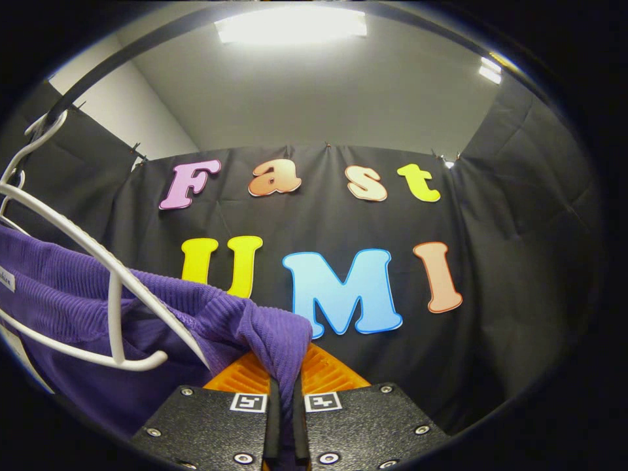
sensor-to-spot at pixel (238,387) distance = 2.6 inches
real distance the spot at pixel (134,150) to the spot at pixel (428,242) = 66.1 inches
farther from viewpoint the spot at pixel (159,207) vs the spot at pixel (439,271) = the spot at pixel (159,207)
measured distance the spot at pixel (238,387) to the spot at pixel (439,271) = 29.7 inches
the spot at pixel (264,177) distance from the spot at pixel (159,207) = 20.3 inches
